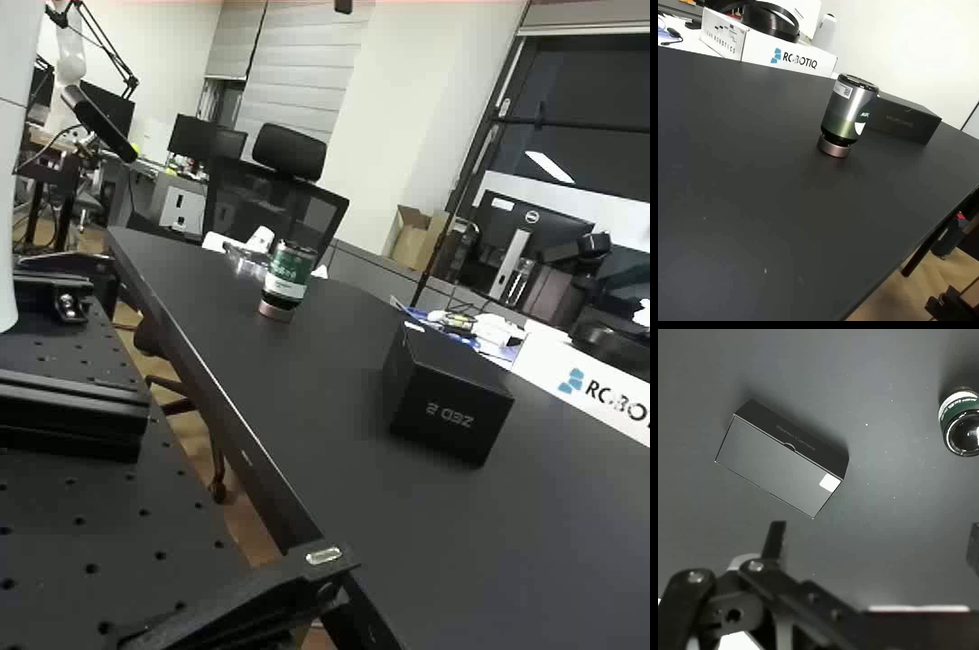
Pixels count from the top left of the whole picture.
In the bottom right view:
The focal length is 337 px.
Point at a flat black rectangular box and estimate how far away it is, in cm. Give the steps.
Pixel: (778, 462)
Endpoints: (729, 424), (837, 487)
Apparent size = sqrt((837 - 729)**2 + (487 - 424)**2) = 125 px
Real size ~ 19.9 cm
Distance from the camera = focal length * real size / apparent size = 337 * 19.9 / 125 = 53.7 cm
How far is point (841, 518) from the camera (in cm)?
68.3
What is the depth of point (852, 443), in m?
0.588
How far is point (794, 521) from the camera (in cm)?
71.3
